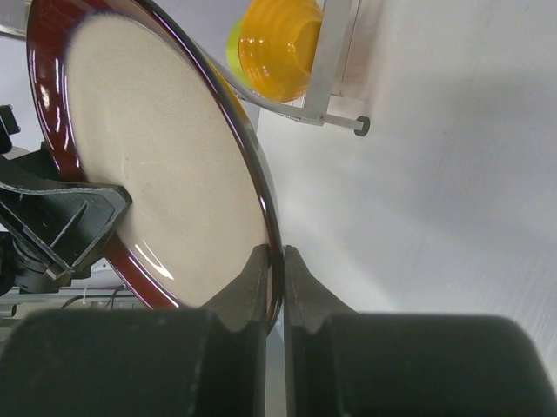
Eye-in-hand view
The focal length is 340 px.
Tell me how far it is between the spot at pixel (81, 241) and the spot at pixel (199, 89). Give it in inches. Roughly 6.3 in
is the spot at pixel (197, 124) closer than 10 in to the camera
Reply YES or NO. YES
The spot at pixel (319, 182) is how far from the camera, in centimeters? Roughly 50.0 cm
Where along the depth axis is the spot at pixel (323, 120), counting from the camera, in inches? Roughly 14.7 in
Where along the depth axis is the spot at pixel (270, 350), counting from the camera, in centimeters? Roughly 61.9 cm
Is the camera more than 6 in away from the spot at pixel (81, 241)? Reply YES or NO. YES
